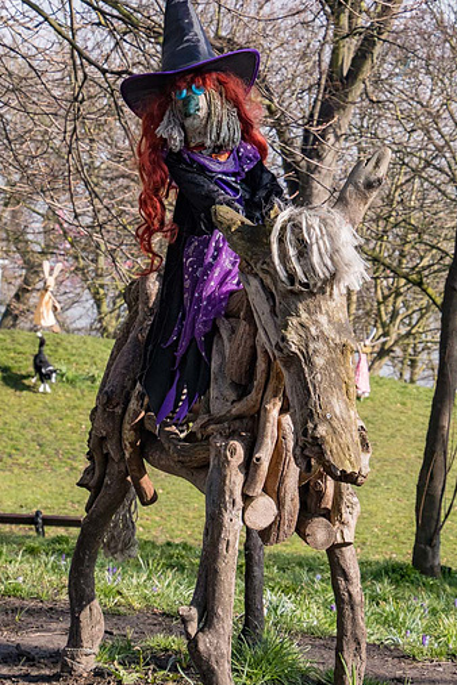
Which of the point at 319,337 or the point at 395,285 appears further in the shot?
the point at 395,285

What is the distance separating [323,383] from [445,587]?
4890 millimetres

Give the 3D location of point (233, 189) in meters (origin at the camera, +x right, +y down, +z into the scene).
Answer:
(0.02, -0.61, 3.77)

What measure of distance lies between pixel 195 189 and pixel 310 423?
3.98 feet

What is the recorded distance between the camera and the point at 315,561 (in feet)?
29.0

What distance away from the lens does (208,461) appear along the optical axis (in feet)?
11.9

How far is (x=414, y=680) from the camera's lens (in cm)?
452

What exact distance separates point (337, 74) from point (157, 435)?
712cm

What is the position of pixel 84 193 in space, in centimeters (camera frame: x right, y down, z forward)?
(-146, -150, 950)

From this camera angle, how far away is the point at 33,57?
5.99m

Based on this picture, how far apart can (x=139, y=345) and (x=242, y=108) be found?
117cm

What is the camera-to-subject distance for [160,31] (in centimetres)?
588

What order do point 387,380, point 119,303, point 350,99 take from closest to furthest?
point 350,99, point 387,380, point 119,303

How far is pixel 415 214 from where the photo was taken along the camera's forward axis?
19.4 m

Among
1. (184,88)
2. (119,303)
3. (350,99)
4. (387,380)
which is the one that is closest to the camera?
(184,88)

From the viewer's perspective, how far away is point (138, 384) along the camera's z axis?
164 inches

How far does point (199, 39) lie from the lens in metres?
3.82

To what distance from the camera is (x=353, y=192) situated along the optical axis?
10.7 feet

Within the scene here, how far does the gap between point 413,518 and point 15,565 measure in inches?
249

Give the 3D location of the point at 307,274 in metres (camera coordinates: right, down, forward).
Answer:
(0.25, -0.21, 2.96)

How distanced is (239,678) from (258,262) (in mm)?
1911

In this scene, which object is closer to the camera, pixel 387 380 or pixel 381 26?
pixel 381 26

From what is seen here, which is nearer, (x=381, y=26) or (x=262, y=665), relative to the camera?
(x=262, y=665)
